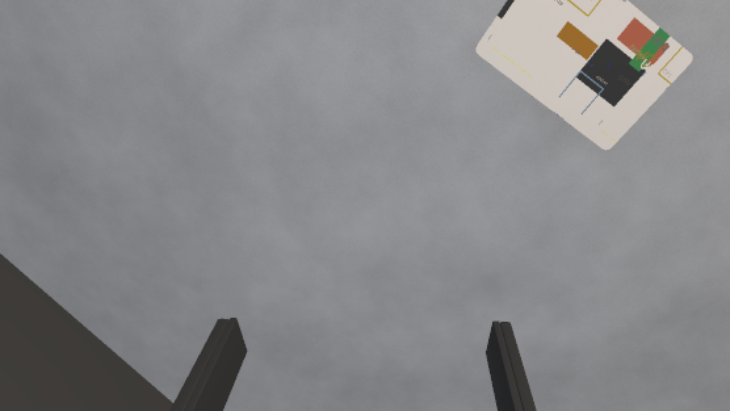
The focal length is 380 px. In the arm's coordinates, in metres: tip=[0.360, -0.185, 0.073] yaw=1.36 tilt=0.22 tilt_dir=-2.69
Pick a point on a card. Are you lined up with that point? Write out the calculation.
Card: at (584, 55)
Spot straight below the gripper: (411, 198)
Offset right in the picture ≈ 0.080 m
Offset up in the picture ≈ 0.077 m
Picture right, in the arm's axes = (cos(yaw), sin(yaw)) = (cos(1.36), sin(1.36)) = (0.209, 0.978)
Picture up, in the arm's axes = (-sin(yaw), cos(yaw)) = (-0.978, 0.209)
Move = offset right × picture right + offset up × picture up = 0.080 × (0.209, 0.978) + 0.077 × (-0.978, 0.209) = (-0.059, 0.094) m
Goal = tip + move = (0.360, -0.185) + (-0.059, 0.094) = (0.301, -0.091) m
Distance to move = √((-0.059)² + 0.094²) = 0.111 m
Lined up (within 0.02 m)? 0.111 ≥ 0.02, so no
